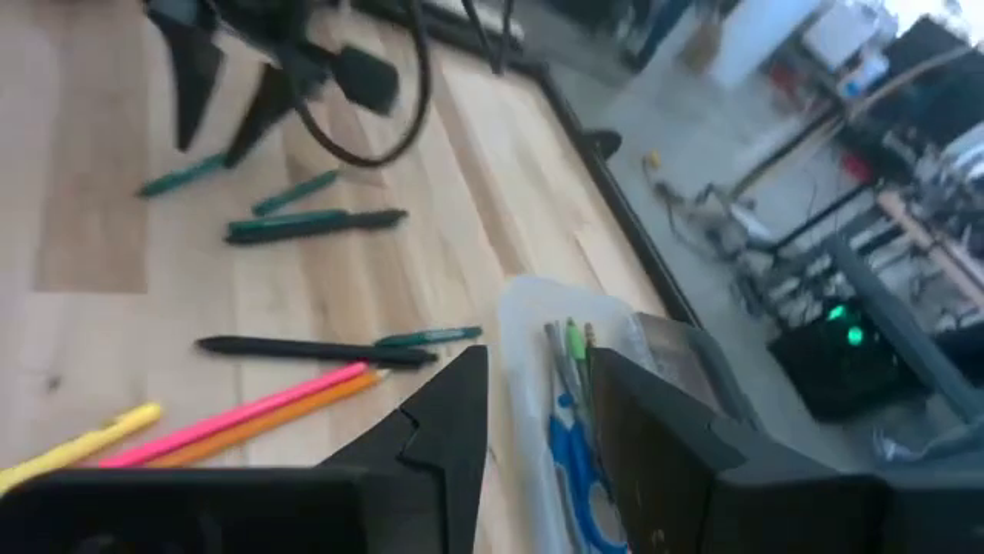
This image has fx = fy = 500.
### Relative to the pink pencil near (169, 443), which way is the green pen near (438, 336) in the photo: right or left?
right

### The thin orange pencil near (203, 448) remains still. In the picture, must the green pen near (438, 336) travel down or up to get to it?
down

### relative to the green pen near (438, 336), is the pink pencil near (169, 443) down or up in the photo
down

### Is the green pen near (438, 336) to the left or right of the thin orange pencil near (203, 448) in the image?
right

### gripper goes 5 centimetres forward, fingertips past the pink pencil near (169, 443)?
no

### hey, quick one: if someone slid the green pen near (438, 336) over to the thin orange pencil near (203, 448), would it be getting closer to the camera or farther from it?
closer

